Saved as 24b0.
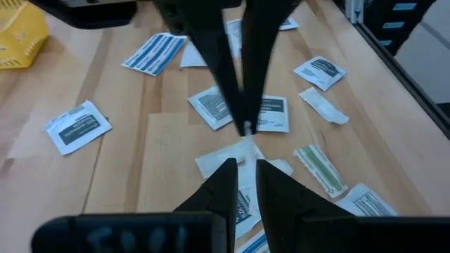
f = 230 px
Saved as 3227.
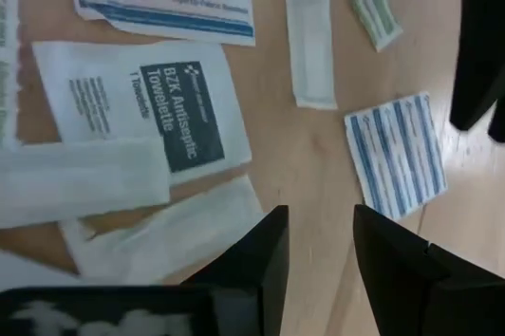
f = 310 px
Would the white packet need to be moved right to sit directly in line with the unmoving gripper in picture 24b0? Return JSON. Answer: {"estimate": true}
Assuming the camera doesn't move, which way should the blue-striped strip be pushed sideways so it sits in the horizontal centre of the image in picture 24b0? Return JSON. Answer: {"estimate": "right"}
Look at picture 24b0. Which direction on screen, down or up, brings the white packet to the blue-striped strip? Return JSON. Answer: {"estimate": "up"}
